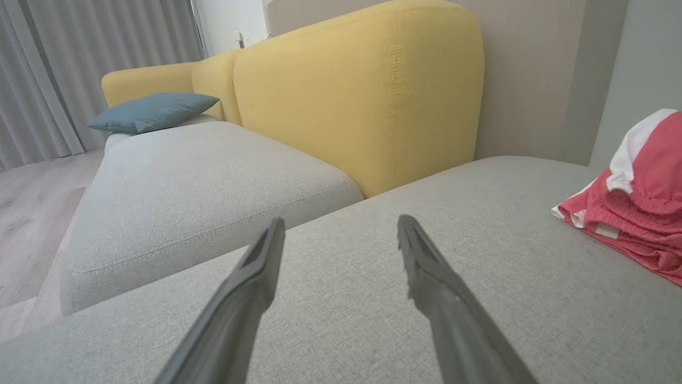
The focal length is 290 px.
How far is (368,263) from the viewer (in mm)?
287

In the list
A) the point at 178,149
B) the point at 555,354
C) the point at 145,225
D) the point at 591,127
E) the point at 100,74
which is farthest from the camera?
the point at 100,74

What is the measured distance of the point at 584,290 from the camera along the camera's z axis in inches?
9.18

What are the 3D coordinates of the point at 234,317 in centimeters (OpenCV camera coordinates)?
(-2.5, 3.0, 6.7)

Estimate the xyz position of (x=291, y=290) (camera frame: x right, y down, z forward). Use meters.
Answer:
(-0.046, 0.092, 0.264)

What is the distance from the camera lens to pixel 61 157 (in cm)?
274.1

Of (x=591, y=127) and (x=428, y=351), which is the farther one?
(x=591, y=127)

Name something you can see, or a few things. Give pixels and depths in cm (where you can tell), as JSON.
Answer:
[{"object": "seat", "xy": [345, 305], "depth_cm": 23.9}, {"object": "wooden floor", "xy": [3, 224]}, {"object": "yellow backrest", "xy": [362, 93], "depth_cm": 61.8}, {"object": "garment", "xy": [664, 211]}, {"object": "blue pillow", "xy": [151, 110], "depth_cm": 138.5}]

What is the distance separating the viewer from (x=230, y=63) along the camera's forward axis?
1463 mm

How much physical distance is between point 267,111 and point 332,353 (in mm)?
1048

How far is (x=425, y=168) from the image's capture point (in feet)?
2.136

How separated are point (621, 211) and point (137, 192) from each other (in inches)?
30.38

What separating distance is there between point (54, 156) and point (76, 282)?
3403mm

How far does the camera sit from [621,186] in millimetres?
271

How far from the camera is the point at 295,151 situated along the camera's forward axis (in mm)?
832

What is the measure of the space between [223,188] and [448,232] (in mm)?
439

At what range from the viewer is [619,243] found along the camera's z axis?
27.7 centimetres

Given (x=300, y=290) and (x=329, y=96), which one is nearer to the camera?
(x=300, y=290)
